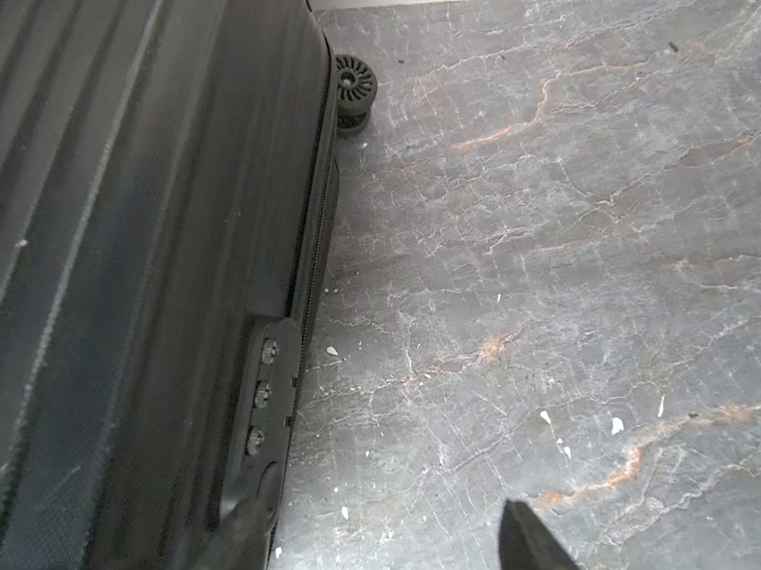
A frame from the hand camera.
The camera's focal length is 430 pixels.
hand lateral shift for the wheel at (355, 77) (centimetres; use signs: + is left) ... +3.6
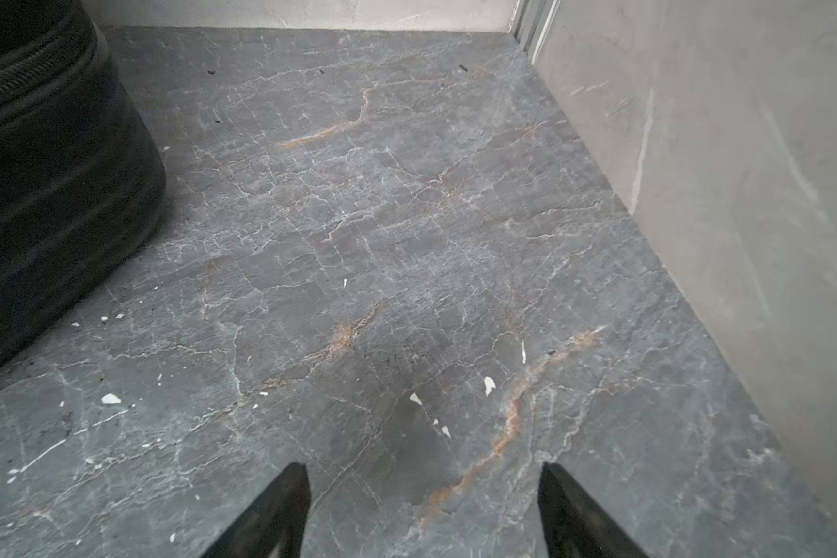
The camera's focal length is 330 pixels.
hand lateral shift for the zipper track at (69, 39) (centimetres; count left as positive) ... +15.5
